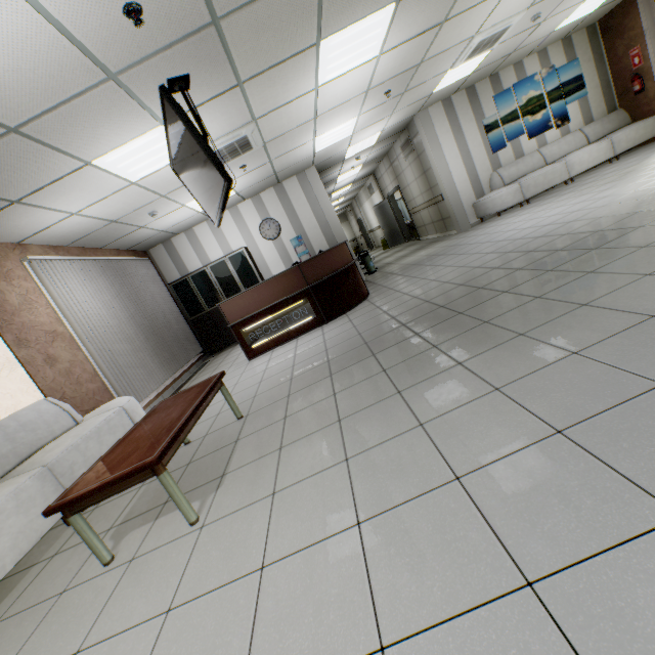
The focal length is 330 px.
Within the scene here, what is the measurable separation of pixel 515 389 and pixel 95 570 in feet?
9.46

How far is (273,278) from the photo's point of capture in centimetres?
580

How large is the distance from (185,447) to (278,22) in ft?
14.2

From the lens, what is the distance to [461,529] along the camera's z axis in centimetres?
127

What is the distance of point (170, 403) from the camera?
3.18m

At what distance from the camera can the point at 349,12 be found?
3.48 m

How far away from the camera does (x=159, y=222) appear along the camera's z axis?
7.05 meters

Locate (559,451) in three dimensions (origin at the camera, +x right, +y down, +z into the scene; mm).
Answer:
(979, 525, 1383)

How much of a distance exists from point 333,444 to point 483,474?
1.02 metres

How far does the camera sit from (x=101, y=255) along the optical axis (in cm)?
681

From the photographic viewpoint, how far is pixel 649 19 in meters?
7.38

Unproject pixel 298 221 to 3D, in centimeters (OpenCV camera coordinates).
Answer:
(-79, -287, 887)

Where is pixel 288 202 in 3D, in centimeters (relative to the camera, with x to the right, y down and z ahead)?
(-105, -335, 876)

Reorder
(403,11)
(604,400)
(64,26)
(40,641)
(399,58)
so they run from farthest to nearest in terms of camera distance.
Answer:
(399,58) > (403,11) > (64,26) > (40,641) > (604,400)

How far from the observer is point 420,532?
1334 mm

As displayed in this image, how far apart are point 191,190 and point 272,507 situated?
3.63 metres

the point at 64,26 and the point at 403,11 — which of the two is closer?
the point at 64,26

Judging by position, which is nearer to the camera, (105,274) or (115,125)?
(115,125)

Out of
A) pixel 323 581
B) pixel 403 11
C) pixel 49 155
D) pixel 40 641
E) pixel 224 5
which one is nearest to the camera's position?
pixel 323 581

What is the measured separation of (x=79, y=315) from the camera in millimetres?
5266

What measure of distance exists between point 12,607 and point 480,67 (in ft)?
35.3

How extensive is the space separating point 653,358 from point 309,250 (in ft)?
26.4

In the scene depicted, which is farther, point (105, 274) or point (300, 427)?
point (105, 274)
